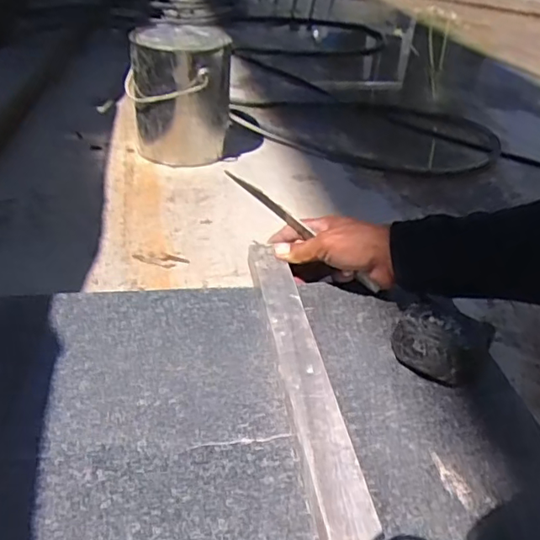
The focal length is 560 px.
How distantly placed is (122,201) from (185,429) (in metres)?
0.482

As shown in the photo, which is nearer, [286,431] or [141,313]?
[286,431]

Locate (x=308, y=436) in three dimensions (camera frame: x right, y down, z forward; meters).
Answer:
(0.029, 0.127, 0.428)

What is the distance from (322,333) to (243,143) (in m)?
0.668

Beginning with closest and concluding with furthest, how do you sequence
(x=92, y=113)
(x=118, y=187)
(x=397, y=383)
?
(x=397, y=383) → (x=118, y=187) → (x=92, y=113)

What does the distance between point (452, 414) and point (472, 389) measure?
35 mm

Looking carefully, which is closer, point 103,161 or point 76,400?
point 76,400

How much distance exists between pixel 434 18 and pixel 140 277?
237.2 centimetres

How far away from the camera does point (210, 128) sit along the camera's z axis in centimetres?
96.5

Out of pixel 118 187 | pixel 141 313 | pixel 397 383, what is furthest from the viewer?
pixel 118 187

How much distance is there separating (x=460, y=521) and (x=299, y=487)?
118 mm

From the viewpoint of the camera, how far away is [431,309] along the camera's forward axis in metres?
0.540

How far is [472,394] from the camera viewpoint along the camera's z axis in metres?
0.505

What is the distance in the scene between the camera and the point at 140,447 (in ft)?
1.437

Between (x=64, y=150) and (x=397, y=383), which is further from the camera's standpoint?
(x=64, y=150)

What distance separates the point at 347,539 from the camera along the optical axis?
36.2cm

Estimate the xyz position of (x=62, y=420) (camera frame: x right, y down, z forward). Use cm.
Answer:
(-16.9, 12.2, 45.7)

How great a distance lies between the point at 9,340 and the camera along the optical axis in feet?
1.703

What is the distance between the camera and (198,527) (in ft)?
1.275

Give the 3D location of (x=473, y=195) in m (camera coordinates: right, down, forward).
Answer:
(0.343, -0.125, 0.944)

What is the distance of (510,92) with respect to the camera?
1.431 metres

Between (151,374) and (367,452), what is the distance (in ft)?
0.656

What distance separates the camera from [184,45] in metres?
0.890
